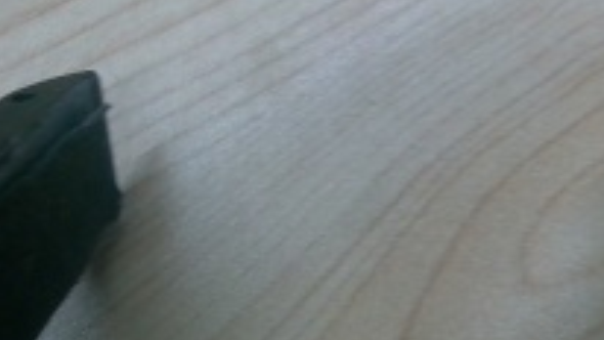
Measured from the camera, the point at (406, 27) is 11.0 centimeters away.
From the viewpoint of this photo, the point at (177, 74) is 11.1 centimeters away.
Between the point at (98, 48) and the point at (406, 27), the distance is 5.4 centimeters.
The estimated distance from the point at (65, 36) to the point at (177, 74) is 2.2 centimeters.
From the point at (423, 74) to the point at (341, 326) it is 4.3 centimeters.
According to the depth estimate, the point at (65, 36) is 11.5 centimeters from the camera.
